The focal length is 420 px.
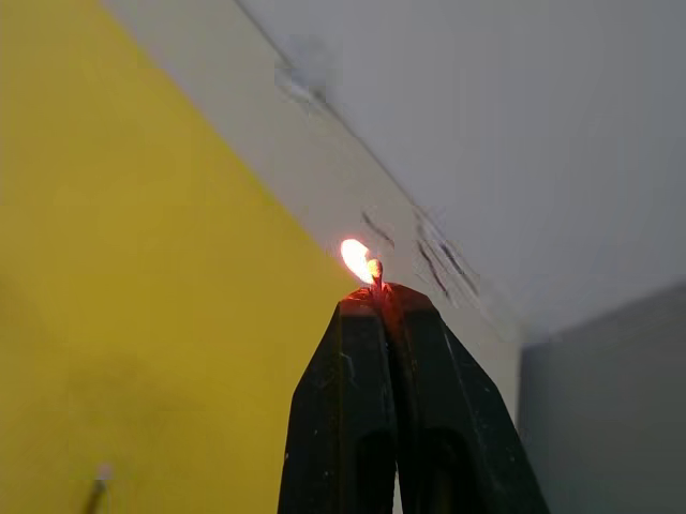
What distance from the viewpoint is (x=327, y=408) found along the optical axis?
0.208 feet

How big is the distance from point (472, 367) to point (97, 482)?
230 mm

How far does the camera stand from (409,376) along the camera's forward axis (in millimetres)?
67

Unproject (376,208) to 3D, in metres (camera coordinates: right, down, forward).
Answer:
(0.046, -0.068, 0.601)

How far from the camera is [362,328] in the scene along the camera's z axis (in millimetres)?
75

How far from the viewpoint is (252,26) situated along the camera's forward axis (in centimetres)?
63.5

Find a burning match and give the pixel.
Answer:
(371, 270)

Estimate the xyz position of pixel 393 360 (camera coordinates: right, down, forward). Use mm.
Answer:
(9, 19, 75)

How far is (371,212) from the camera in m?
0.581

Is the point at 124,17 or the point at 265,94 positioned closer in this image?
the point at 124,17

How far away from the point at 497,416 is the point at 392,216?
56.3 centimetres

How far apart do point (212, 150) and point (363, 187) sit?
0.245 meters

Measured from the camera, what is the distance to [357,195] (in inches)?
22.84

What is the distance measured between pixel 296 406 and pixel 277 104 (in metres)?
0.553

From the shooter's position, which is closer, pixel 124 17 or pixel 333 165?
pixel 124 17

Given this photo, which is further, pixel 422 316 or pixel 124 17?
pixel 124 17

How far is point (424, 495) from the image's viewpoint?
6.3 cm

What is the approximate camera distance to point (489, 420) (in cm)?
6.2
